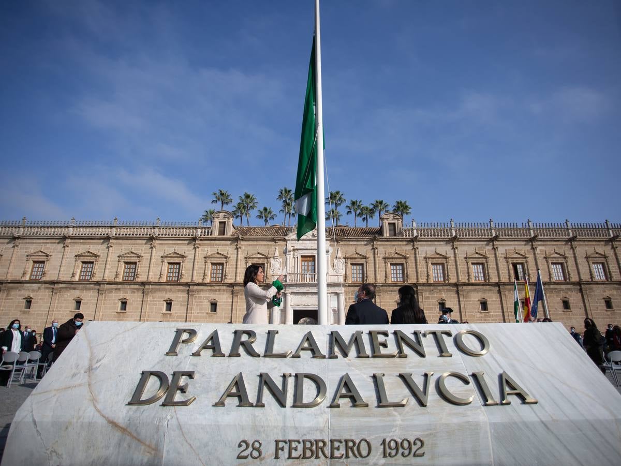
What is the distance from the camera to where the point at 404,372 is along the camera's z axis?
310 centimetres

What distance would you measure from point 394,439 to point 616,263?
1193 inches

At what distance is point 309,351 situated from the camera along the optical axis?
129 inches

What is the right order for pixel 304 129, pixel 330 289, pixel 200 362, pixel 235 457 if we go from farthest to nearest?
pixel 330 289 → pixel 304 129 → pixel 200 362 → pixel 235 457

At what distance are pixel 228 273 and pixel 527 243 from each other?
2103 centimetres

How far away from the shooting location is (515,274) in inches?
974

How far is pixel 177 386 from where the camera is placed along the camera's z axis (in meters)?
3.01

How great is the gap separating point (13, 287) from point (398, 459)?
3134 centimetres

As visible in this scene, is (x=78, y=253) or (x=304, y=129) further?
(x=78, y=253)

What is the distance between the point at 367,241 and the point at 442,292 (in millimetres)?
6094

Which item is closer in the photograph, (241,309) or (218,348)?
(218,348)

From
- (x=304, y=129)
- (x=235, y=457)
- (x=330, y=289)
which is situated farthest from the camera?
(x=330, y=289)

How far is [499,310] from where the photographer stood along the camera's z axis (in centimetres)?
2367

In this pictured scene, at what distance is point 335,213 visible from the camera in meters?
39.8

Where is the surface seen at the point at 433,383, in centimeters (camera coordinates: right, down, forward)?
(104, 127, 303)

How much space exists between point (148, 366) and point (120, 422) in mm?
458

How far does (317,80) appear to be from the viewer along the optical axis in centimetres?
667

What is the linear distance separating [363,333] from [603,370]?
341 inches

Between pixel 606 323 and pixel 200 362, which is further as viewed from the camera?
pixel 606 323

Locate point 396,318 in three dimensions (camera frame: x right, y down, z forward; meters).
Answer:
(1.18, 1.17, 4.94)

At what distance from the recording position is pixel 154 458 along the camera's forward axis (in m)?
2.69

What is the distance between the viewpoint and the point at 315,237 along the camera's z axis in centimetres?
2402

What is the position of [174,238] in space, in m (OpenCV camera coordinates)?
(-9.62, 0.43, 26.27)
